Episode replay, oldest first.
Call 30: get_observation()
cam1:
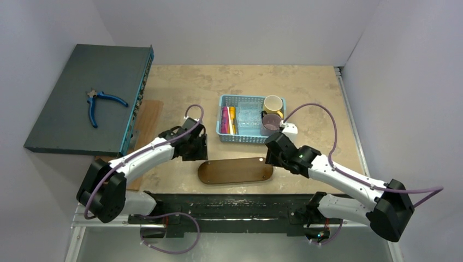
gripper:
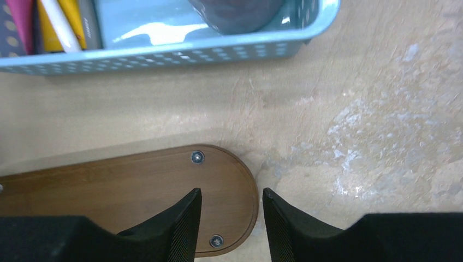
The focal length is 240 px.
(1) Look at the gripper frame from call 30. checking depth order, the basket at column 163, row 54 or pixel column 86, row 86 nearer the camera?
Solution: the basket at column 163, row 54
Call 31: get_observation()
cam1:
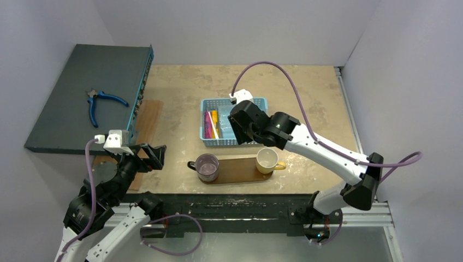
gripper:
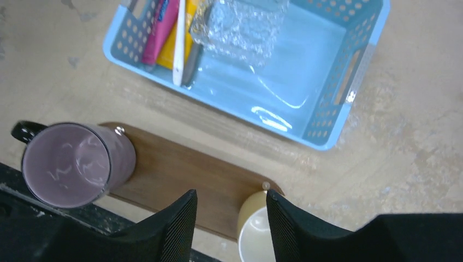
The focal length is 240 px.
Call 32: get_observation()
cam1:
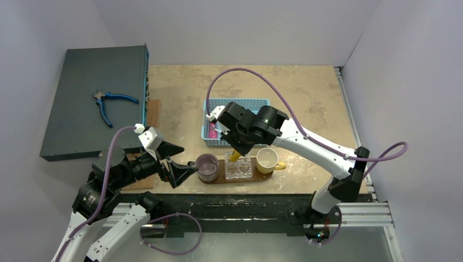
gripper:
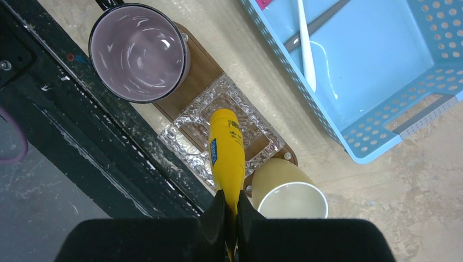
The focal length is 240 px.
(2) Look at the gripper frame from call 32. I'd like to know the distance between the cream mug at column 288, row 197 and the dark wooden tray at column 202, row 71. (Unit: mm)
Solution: 203mm
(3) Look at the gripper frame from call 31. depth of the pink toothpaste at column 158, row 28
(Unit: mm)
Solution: 317mm
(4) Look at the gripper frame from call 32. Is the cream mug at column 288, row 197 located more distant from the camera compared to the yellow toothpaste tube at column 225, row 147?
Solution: yes
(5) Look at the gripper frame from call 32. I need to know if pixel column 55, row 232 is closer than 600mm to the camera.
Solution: yes
